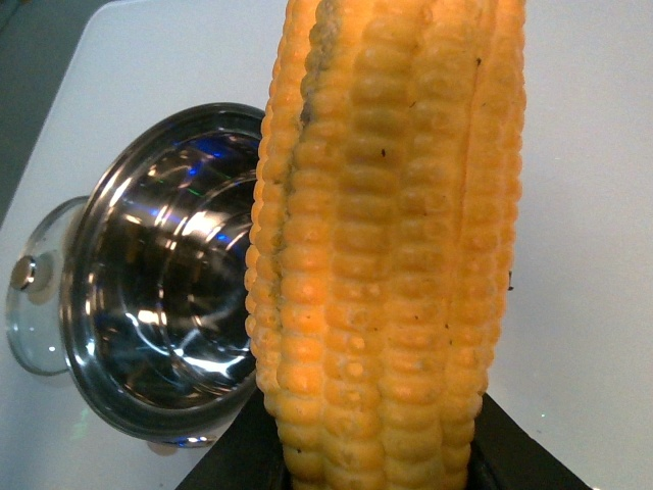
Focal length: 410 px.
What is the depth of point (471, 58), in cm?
6.3
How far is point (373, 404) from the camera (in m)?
0.062
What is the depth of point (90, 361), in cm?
30.9
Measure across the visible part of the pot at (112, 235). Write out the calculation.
Actual span ≈ 24.2 cm
Edges: (155, 441), (163, 119)
Span in the image = √((163 − 155)² + (441 − 119)²) = 322 px
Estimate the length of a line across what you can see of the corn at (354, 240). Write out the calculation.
Actual span ≈ 4.5 cm
Edges: (250, 235), (512, 250)
Span in the image = √((512 − 250)² + (250 − 235)²) = 262 px
